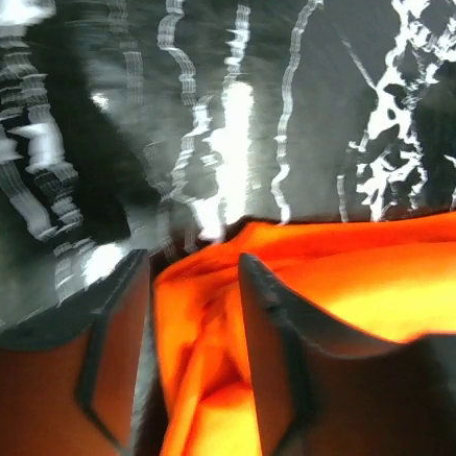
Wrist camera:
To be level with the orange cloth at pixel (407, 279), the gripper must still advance 2.1 cm.
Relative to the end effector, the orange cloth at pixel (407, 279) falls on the right.
